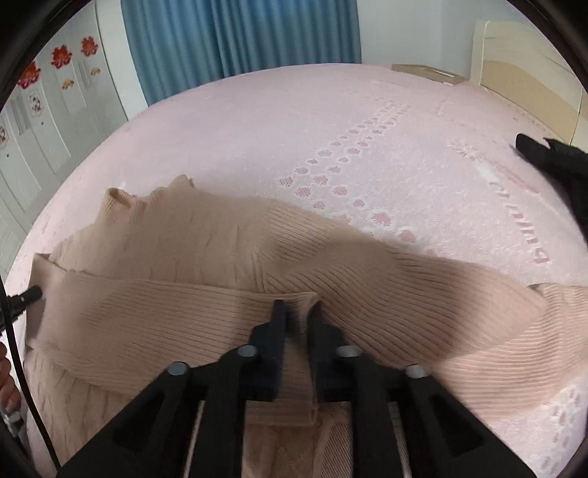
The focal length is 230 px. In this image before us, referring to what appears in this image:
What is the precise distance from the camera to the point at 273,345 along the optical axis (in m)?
0.081

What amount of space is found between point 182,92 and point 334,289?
1.333m

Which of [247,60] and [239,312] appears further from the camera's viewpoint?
[247,60]

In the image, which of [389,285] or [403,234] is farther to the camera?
[403,234]

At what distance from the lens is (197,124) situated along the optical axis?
0.388 meters

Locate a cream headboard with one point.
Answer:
[521, 59]

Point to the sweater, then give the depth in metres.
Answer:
(206,257), 0.154 metres

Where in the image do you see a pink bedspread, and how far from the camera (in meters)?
(257, 121), 0.333 meters

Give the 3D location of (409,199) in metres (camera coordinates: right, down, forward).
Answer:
(0.099, -0.045, 0.181)

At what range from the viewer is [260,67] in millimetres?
1327

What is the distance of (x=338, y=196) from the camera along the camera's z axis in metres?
0.190

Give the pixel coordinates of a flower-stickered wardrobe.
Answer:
(55,92)

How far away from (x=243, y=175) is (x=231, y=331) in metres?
0.168

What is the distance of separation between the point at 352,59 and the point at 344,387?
6.495 feet

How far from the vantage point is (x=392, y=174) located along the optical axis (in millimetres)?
206

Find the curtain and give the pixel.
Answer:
(239, 33)

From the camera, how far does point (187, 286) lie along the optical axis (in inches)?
5.51

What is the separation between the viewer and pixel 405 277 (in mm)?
129

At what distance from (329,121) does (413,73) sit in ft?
2.964

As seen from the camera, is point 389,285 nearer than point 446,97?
Yes

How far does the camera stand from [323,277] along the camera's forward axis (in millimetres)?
132

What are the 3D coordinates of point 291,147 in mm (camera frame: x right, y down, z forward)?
(-9, -124, 256)
